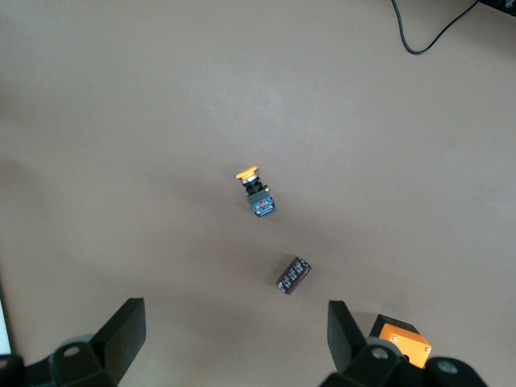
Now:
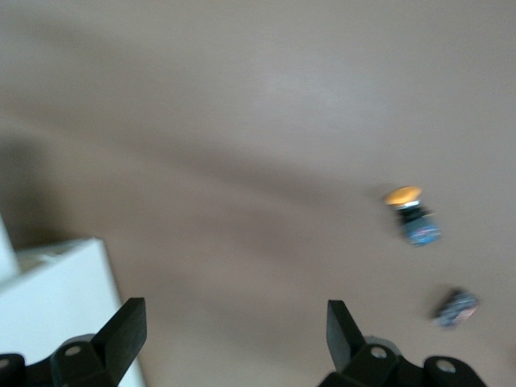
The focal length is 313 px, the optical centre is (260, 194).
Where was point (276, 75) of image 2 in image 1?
[147, 64]
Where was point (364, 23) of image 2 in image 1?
[220, 29]
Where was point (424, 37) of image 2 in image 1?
[267, 44]
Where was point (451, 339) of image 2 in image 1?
[294, 304]
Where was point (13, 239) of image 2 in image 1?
out of view
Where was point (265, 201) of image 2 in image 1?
[135, 171]
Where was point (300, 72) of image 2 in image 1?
[167, 64]
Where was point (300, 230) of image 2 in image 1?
[165, 200]
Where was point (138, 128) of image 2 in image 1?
[25, 99]
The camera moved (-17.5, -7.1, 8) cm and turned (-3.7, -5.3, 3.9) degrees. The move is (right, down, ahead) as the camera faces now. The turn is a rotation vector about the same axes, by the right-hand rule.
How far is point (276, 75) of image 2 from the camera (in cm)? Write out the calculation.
Same point in image 1: (147, 64)
Lens distortion: small
Without the rotation = (147, 64) rotated by (3.7, 5.3, -3.9) degrees = (167, 51)
Disparity in x = 167 - 276 = -109 px
Pixels from centre = 167 - 260 = -93 px
Depth = (focal length · move right - pixels from centre · move ahead) / disparity = (313 · (-17.5) - (-93) · 8) / (-109) = (-5477.5 - (-744)) / (-109) = -4733.5 / (-109) = 43.4 cm
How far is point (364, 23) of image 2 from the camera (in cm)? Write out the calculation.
Same point in image 1: (220, 29)
Lens distortion: small
Without the rotation = (220, 29) rotated by (3.7, 5.3, -3.9) degrees = (236, 6)
Disparity in x = 236 - 364 = -128 px
Pixels from centre = 236 - 260 = -24 px
Depth = (focal length · move right - pixels from centre · move ahead) / disparity = (313 · (-17.5) - (-24) · 8) / (-128) = (-5477.5 - (-192)) / (-128) = -5285.5 / (-128) = 41.3 cm
